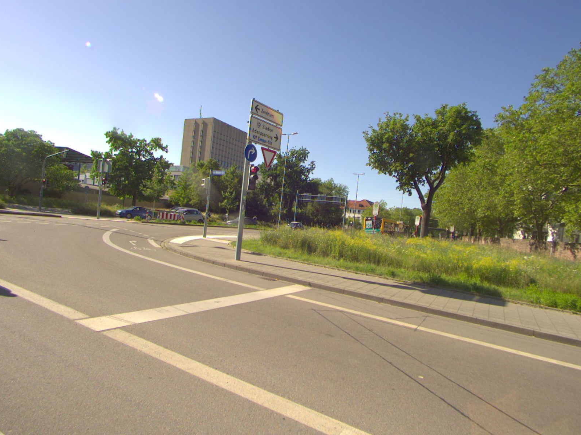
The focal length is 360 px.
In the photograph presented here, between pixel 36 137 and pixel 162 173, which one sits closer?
pixel 36 137

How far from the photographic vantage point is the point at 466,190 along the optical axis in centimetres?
5211

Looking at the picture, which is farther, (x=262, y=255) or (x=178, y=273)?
(x=262, y=255)

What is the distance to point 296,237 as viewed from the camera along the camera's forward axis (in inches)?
604

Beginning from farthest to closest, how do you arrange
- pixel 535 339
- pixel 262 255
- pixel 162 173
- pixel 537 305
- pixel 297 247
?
1. pixel 162 173
2. pixel 297 247
3. pixel 262 255
4. pixel 537 305
5. pixel 535 339

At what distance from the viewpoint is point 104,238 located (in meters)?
14.5

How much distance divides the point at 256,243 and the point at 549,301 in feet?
34.4

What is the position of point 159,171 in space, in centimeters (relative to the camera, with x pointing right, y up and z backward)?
(-1930, 650, -5243)

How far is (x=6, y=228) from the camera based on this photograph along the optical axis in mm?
13389

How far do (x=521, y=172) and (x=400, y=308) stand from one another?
3274 cm

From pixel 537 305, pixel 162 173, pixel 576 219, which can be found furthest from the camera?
pixel 162 173

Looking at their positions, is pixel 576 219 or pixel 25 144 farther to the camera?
pixel 25 144

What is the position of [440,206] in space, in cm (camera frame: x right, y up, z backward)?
(2211, 147, -5380)

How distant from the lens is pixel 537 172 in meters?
35.9

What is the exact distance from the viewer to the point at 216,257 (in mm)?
12470

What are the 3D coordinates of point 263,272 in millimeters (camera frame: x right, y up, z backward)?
(-787, -1549, -10506)

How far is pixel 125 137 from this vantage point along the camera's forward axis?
167 ft

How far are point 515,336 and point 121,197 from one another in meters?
57.5

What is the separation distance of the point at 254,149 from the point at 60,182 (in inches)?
1746

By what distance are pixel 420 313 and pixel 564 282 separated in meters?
6.04

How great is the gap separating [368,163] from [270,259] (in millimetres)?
16314

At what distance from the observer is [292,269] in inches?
448

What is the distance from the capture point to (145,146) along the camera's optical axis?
5603 centimetres
